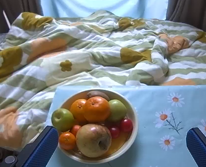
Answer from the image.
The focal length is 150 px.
What is the direct line distance between the cream bowl seen at (133, 130) and the large yellow-brown apple seen at (94, 140)?
1) 193 millimetres
2) 369 millimetres
3) 101 millimetres
3)
Tell me the distance between the point at (118, 123) and the point at (30, 3).
1) 6239 millimetres
2) 1436 millimetres
3) 2994 millimetres
2)
Please give distance of the point at (103, 39) from the point at (148, 63).
1) 234 millimetres
2) 100 millimetres
3) 357 millimetres
4) 153 millimetres
3)
how far the point at (129, 84) from the point at (82, 132)
1) 388 millimetres
2) 83 millimetres
3) 180 millimetres
4) 837 millimetres
1)
Is the point at (103, 39) out past 2000 millimetres from the camera?
1) No
2) Yes
1)
Pick the farther one: the large yellow-brown apple seen at (94, 140) or the cream bowl seen at (133, 130).
1) the large yellow-brown apple
2) the cream bowl
2)
